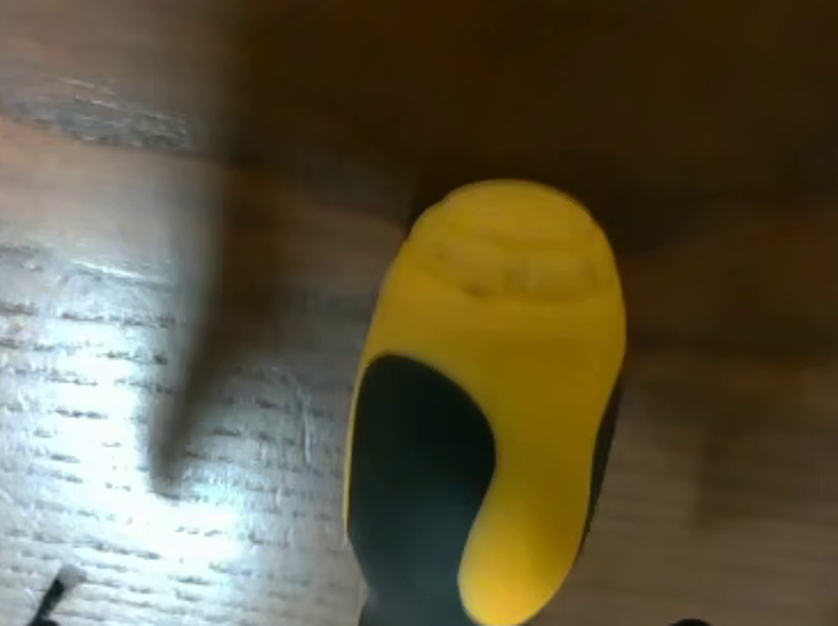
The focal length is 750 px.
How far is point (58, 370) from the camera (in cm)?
10.6
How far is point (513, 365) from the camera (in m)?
0.071
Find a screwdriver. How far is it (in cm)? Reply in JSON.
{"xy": [485, 404], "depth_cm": 7.2}
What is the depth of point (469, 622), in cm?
8.7
